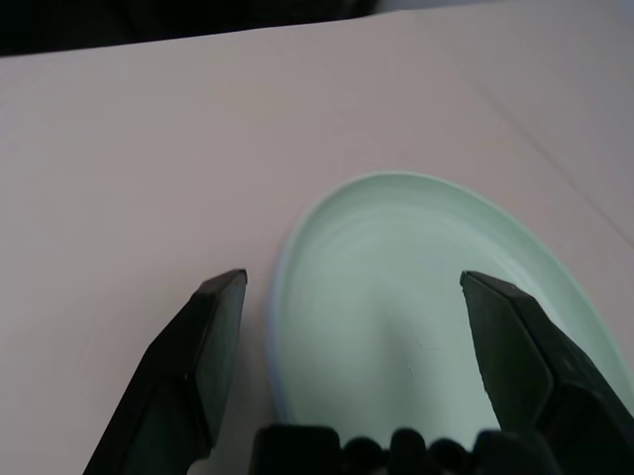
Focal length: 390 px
Camera-to-point at <545, 41> range?
1) 51.0 cm
2) 25.1 cm
Answer:
1) 51.0 cm
Quick one: depth of the point at <387, 62>?
1) 33.7 cm
2) 21.6 cm
3) 13.8 cm
4) 8.8 cm
Answer:
1) 33.7 cm
Hey, which is nearer the camera, the point at <44, 314> or the point at <566, 300>?
1) the point at <44, 314>
2) the point at <566, 300>
Answer:
1) the point at <44, 314>
Of the point at <598, 53> and the point at <398, 375>, which lies nearer to the camera?
1) the point at <598, 53>
2) the point at <398, 375>
Answer:
2) the point at <398, 375>
Not the pixel distance, the real one: how far is the point at <44, 314> from the point at <332, 120>?
1) 39.6 cm
2) 20.2 cm
Answer:
2) 20.2 cm
the point at <332, 120> further than 50 cm from cam
1) Yes
2) No
Answer:
2) No
